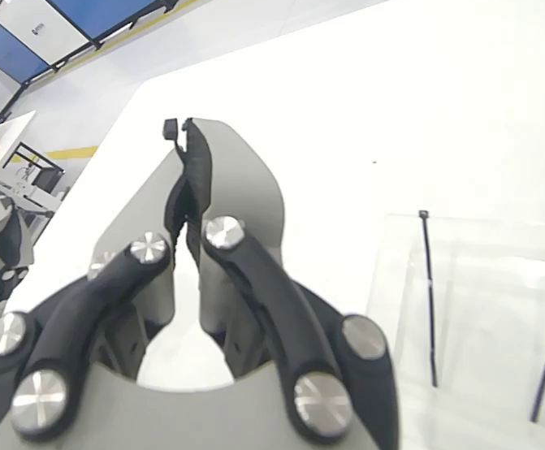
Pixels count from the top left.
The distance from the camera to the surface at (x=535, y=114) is 11.0 inches.
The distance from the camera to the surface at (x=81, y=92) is 114.3 inches.
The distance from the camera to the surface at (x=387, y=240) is 11.8 inches.
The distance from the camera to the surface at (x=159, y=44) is 94.9 inches.
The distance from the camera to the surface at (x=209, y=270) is 3.6 inches.
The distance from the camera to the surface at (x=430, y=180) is 11.8 inches.
